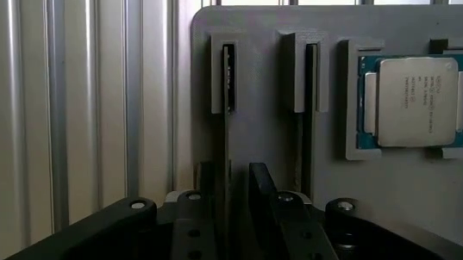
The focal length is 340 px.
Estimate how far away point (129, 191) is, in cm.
18.2
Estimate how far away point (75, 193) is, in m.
0.181
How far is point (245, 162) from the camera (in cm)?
17.3
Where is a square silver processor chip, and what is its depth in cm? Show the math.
Position in the image: (418, 87)
Opposite edges: (417, 57), (417, 146)
Size in pixels = 146 − 57 = 89 px
Physical size ≈ 4.2 cm
Depth = focal length × physical size / size in pixels = 340 × 4.2 / 89 = 16.0 cm
